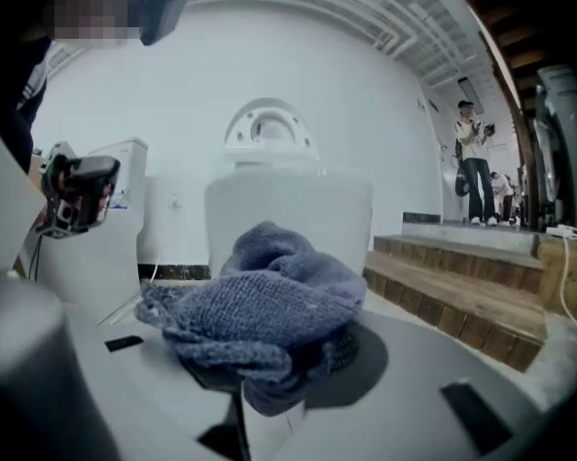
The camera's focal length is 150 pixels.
Question: Estimate the distance between the camera and the spot at [259, 123]. (Unit: mm)
Answer: about 625 mm

Question: Depth to the spot at [355, 170], please. (Unit: mm)
Answer: about 904 mm

Question: At what distance from the camera does the spot at [230, 144] appear (mm)?
Answer: about 502 mm

Question: The spot at [400, 230] is how far from the camera (mm)?
Answer: about 1066 mm

Question: What's the camera depth reading for the spot at [401, 281] (mm)?
Answer: about 489 mm

